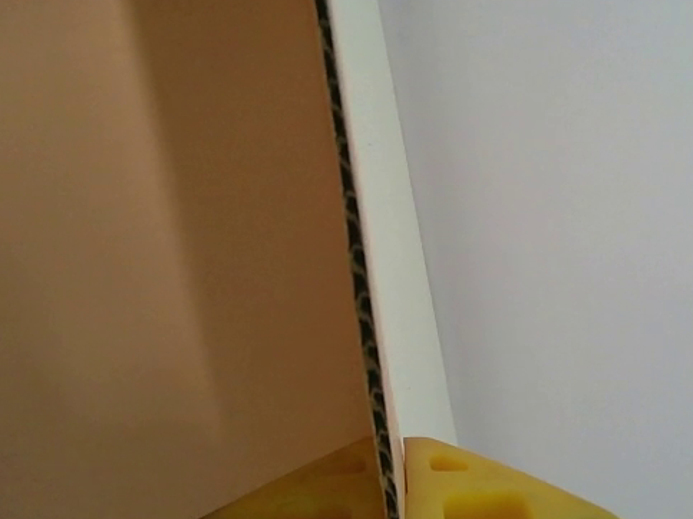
> what is distance of point column 406, row 456 to the camera
Tell me briefly.
About 8.2 centimetres.
> What depth does the camera see point column 614, row 33 at? Tell me briefly.
38.3 centimetres, roughly.
> Straight-line distance, point column 614, row 33 to point column 581, row 281? Tell me briefly.
About 18.7 centimetres apart.
